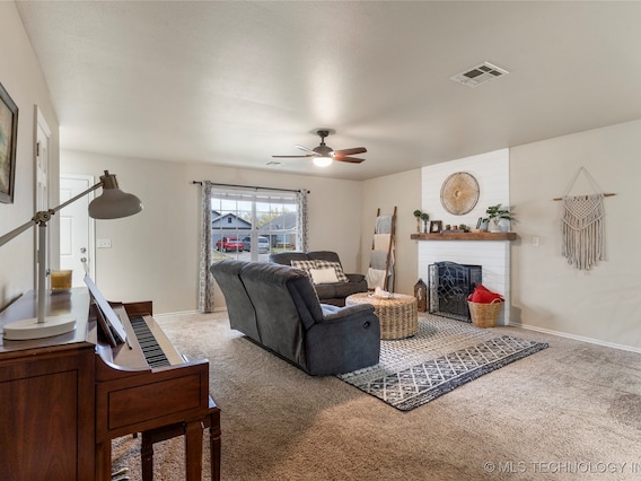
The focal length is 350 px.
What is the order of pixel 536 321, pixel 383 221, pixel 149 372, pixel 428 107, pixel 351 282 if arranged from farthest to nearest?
pixel 383 221
pixel 351 282
pixel 536 321
pixel 428 107
pixel 149 372

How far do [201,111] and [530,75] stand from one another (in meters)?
2.85

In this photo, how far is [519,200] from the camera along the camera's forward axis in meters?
4.64

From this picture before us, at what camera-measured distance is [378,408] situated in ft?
8.04

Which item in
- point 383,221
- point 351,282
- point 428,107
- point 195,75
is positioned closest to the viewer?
point 195,75

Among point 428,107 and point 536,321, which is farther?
point 536,321

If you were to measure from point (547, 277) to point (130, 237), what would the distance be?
5766 millimetres

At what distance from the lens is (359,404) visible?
2.50 m

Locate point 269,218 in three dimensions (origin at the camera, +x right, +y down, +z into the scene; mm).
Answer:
(-947, -408, 6480)

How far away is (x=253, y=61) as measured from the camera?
2425 millimetres

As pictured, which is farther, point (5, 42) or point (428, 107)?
point (428, 107)

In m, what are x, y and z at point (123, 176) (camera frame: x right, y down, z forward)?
(-2.87, -0.93, 5.16)

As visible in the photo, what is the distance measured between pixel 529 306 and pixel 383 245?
2804 millimetres

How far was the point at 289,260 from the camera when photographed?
5.62m

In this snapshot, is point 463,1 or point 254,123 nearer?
point 463,1

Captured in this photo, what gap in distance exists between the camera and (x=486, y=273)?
16.2 ft

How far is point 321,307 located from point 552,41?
8.21ft

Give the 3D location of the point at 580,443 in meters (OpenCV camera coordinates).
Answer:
(1.54, 1.20, 2.03)

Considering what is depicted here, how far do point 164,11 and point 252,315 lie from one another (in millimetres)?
2773

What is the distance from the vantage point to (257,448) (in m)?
2.02

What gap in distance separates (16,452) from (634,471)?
8.83 feet

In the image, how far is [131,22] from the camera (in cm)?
201

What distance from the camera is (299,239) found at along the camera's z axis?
263 inches
